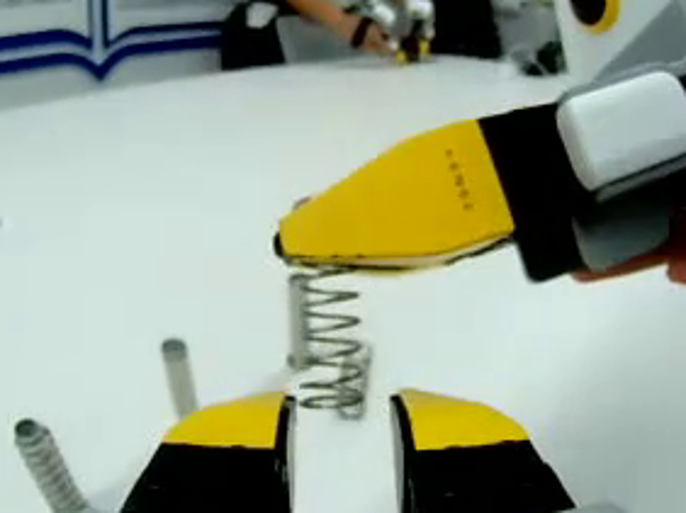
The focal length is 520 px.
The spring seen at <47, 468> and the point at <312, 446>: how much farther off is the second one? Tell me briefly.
Something like 7.7 centimeters.
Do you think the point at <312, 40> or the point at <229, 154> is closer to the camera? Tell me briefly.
The point at <229, 154> is nearer.
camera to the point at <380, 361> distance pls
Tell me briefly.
That's 29.9 centimeters.
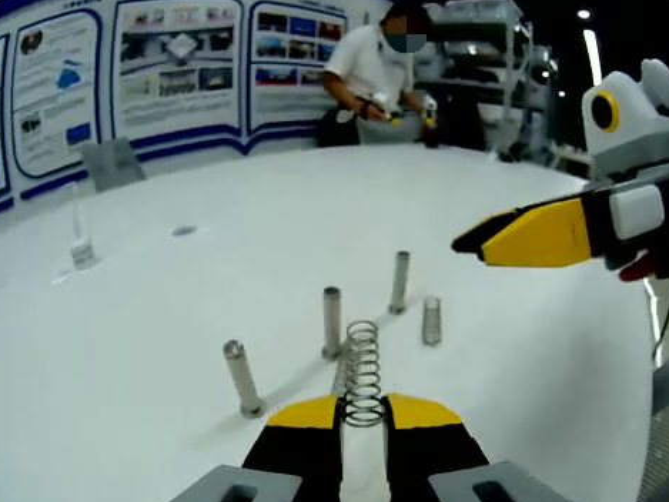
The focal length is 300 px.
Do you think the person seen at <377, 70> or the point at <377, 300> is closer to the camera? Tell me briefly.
The point at <377, 300> is nearer.
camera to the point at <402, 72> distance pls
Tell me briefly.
That's 138.6 centimeters.
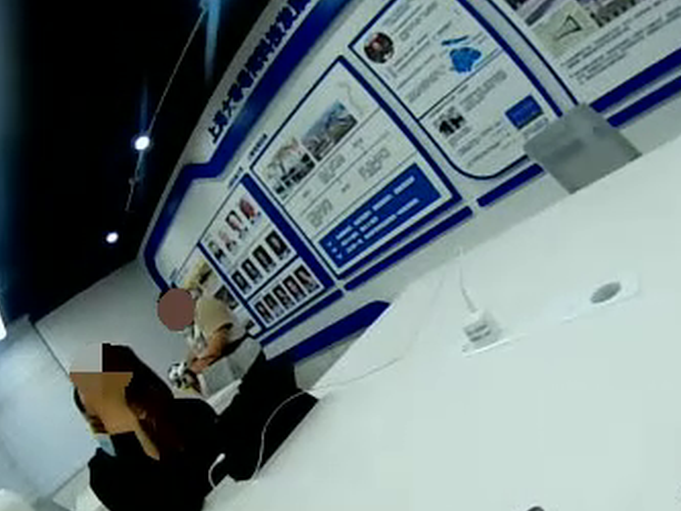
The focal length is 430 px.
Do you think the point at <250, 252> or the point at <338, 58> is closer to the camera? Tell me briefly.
The point at <338, 58> is nearer.
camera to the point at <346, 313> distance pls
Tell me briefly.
That's 330.1 centimeters.
